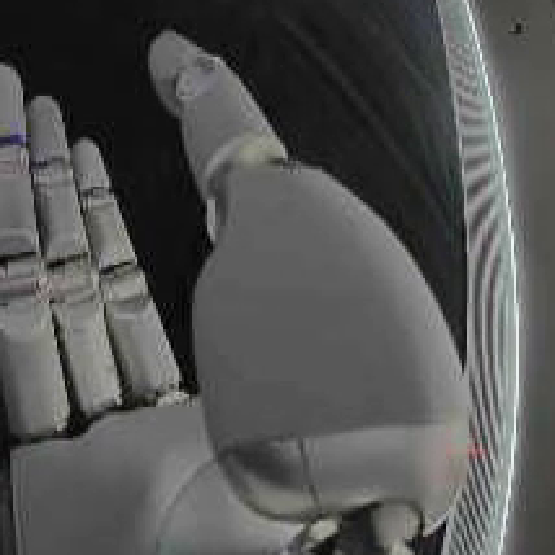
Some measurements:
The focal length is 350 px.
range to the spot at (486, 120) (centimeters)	193
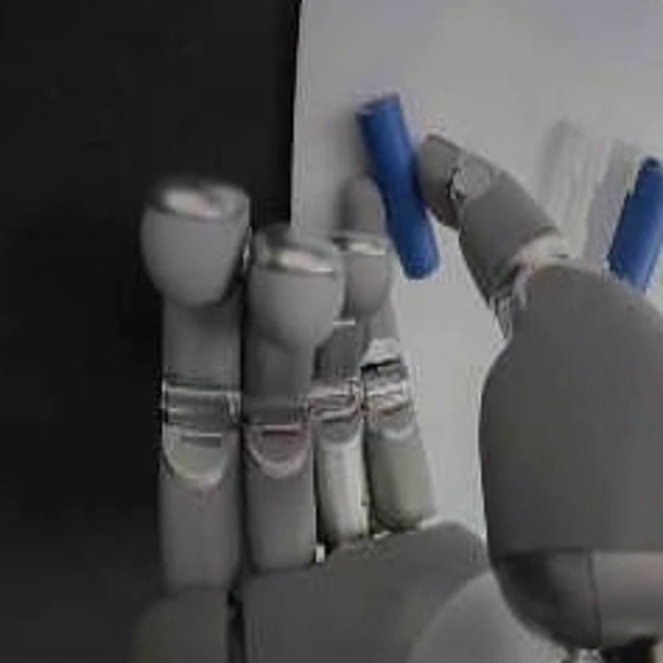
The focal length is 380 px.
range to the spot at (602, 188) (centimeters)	15
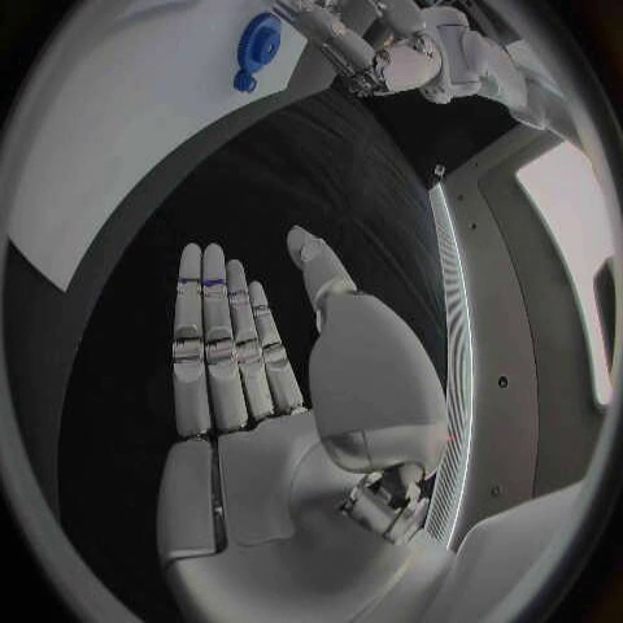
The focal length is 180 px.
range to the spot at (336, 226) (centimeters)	93
